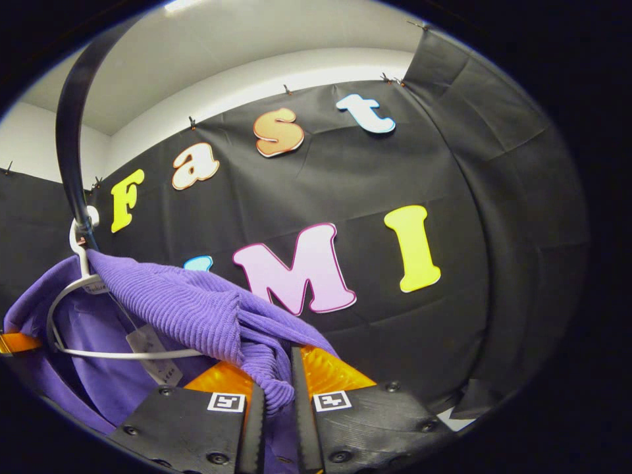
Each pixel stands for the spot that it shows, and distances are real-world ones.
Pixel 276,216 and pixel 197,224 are 293 millimetres apart.
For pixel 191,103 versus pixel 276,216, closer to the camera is pixel 276,216.
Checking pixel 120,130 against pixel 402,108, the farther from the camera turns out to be pixel 120,130.
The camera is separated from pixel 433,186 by 640 millimetres.
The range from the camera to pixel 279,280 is 607 millimetres.
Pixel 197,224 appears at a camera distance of 659 millimetres.
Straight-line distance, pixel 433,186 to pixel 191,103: 1837 millimetres.
